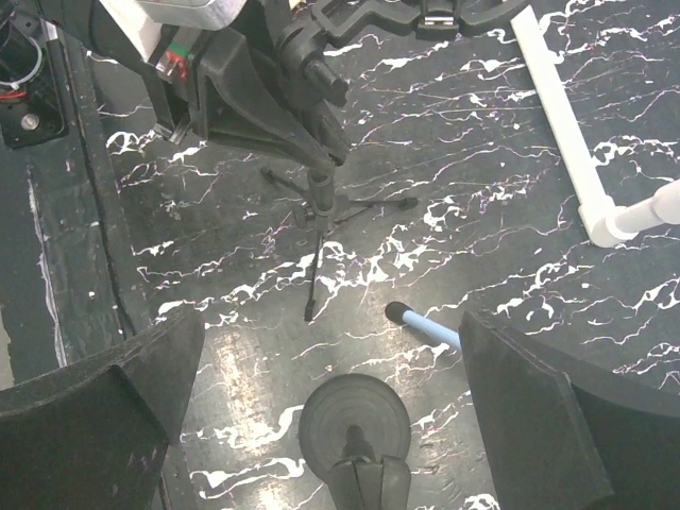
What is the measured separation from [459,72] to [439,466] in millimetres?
428

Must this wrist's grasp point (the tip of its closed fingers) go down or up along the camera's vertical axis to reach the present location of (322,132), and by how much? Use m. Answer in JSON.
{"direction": "up", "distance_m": 0.091}

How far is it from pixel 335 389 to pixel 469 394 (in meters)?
0.14

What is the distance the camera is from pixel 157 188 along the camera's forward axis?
507 millimetres

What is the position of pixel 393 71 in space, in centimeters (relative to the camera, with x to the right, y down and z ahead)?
(6.2, -21.1, 53.3)

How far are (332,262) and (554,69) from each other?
0.32m

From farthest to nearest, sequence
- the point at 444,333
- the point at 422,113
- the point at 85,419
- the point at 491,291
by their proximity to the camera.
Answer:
the point at 422,113 > the point at 491,291 > the point at 444,333 > the point at 85,419

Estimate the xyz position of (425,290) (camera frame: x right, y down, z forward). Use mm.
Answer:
(89, 37, 483)

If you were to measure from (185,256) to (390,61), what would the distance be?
32.2cm

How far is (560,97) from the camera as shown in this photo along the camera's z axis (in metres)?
0.50

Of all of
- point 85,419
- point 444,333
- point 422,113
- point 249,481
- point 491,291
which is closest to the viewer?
point 85,419

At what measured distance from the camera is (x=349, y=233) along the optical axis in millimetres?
495

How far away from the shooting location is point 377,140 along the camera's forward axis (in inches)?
20.33

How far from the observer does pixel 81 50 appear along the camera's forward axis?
54.3 centimetres

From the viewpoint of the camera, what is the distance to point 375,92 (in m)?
0.53

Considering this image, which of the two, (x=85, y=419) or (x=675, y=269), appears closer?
(x=85, y=419)

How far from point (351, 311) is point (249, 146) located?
0.24m

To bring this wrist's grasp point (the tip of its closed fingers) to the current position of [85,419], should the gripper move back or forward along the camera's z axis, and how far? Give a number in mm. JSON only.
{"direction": "back", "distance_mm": 70}

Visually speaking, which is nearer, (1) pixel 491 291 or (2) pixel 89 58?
(1) pixel 491 291

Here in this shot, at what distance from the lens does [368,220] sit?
498 millimetres

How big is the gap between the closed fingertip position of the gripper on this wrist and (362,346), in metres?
0.33

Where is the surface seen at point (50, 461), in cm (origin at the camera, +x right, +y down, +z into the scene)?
(-4.5, 3.2, 6.9)

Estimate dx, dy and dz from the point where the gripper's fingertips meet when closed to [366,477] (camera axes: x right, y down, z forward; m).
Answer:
(0.014, 0.071, 0.039)

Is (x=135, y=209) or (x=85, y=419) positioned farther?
(x=135, y=209)

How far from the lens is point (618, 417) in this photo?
66mm

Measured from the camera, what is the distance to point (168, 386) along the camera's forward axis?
118 mm

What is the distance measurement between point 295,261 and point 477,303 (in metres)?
0.20
